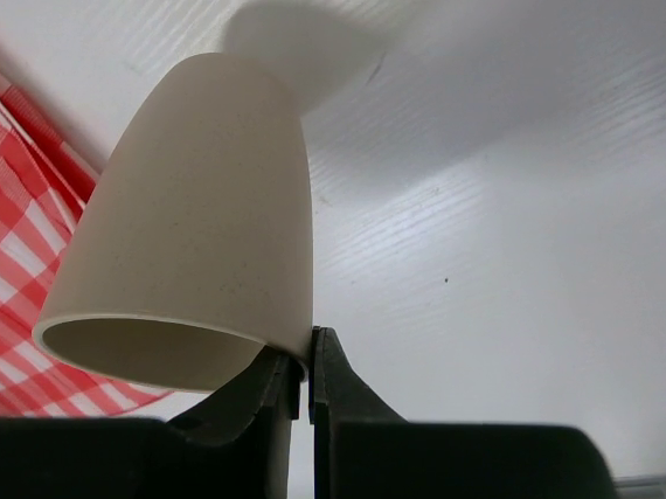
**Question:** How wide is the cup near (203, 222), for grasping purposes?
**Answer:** Around 6.6 centimetres across.

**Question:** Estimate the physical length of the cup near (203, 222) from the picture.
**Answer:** Around 11.3 centimetres long.

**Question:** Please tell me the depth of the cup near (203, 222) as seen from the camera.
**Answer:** 11.5 centimetres from the camera.

